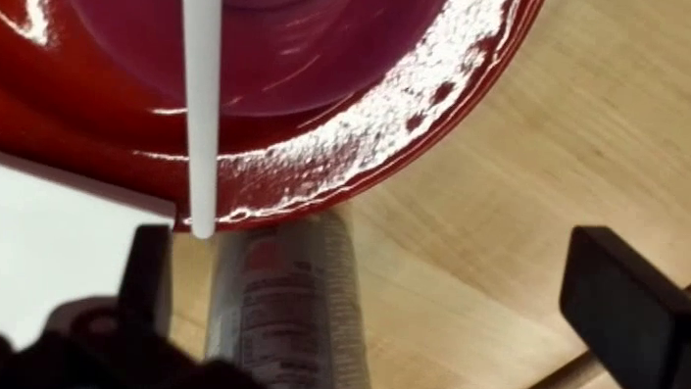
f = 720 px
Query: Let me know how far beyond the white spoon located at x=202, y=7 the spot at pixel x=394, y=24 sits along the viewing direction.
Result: The spot at pixel x=394, y=24 is 38 millimeters farther back.
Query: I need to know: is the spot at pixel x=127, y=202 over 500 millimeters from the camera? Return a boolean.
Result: False
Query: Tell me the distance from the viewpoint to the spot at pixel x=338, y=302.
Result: Around 281 millimeters.
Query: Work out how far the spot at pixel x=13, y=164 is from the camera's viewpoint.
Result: 264 millimeters, roughly.
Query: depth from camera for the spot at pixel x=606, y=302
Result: Depth: 153 millimeters.
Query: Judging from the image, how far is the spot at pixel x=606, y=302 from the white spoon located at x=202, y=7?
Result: Around 142 millimeters, point to point.
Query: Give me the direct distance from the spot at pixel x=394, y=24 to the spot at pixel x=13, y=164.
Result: Straight line: 153 millimeters.
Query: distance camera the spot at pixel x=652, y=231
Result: It's about 349 millimeters away.
